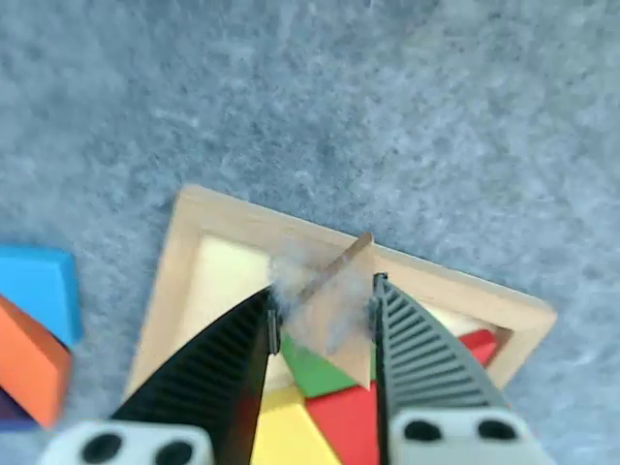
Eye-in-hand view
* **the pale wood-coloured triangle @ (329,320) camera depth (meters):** 0.11
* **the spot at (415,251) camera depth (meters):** 0.14
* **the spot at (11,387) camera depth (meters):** 0.16
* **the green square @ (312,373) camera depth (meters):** 0.15
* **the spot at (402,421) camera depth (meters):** 0.08
